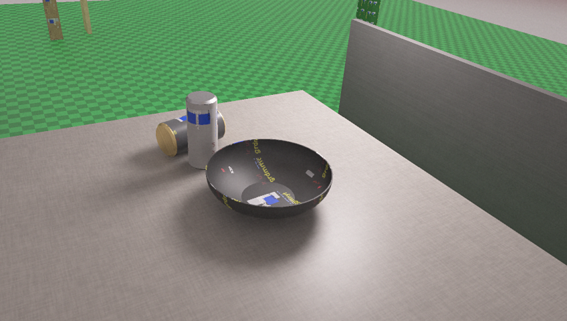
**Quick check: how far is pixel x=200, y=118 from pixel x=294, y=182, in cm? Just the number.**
19.4

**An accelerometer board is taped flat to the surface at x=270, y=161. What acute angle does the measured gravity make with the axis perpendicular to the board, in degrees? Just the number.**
38

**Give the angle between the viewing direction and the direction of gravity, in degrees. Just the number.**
59

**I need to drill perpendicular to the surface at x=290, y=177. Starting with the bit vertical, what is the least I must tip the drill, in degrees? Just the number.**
26

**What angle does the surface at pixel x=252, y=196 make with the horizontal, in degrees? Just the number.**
0

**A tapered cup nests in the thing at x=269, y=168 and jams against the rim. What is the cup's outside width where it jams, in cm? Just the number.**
20.0

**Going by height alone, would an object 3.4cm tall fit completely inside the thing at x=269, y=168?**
yes

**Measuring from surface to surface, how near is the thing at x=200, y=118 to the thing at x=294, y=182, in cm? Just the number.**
3.1

